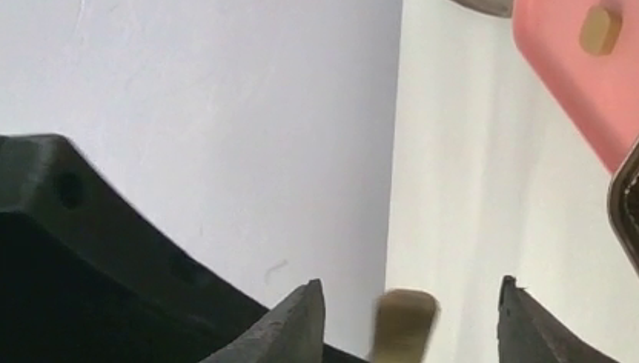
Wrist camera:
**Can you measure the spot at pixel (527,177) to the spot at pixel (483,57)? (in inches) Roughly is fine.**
5in

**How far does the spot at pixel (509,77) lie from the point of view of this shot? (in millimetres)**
506mm

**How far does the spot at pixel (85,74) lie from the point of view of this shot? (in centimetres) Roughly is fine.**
74cm

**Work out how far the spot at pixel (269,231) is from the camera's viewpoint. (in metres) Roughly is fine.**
0.79m

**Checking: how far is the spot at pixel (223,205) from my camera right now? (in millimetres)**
774mm

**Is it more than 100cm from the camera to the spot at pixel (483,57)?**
no

